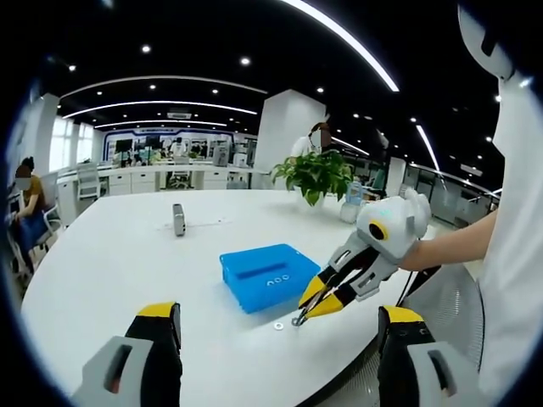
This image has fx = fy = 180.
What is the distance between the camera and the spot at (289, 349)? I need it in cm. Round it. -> approximately 21 centimetres
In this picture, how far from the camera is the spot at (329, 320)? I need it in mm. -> approximately 268 millimetres
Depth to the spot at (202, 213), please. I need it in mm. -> approximately 672 millimetres
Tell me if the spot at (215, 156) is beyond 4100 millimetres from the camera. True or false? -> false
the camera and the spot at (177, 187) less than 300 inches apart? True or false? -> true
